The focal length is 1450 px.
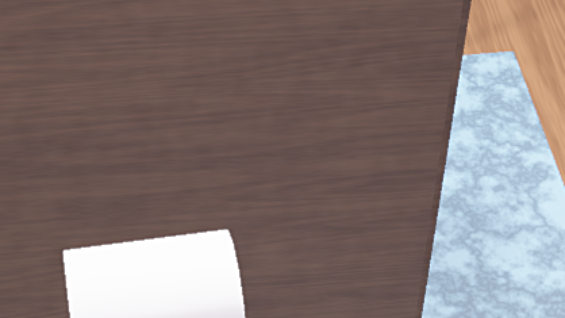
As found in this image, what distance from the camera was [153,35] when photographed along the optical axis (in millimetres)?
836

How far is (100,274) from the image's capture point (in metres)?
0.71

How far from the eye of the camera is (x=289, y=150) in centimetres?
92.2

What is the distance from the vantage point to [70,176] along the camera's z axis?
0.92 m

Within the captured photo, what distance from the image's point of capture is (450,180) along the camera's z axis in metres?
1.45

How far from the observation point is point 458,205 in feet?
4.67

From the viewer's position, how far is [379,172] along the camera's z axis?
947 millimetres

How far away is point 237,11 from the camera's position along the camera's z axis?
83.0 centimetres
